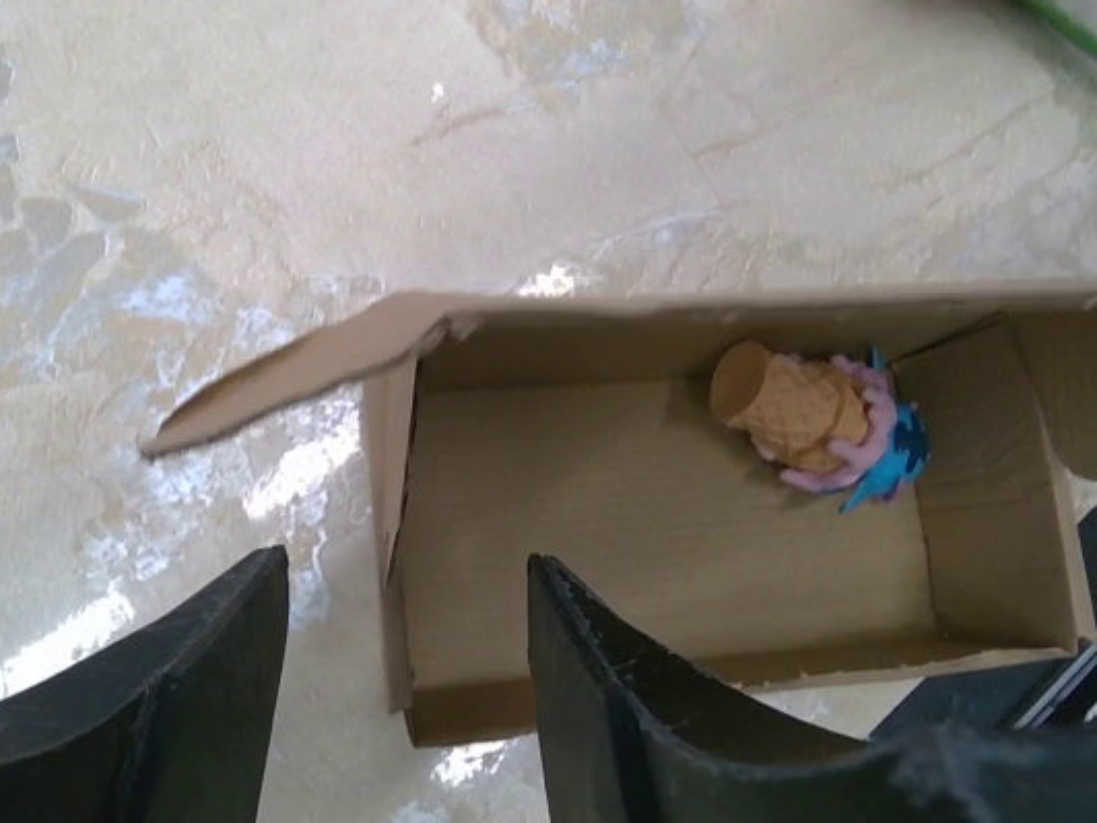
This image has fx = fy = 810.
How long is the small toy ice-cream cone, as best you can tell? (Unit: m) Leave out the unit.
0.044
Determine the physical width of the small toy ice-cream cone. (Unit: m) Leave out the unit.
0.029
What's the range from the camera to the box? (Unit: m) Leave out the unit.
0.250
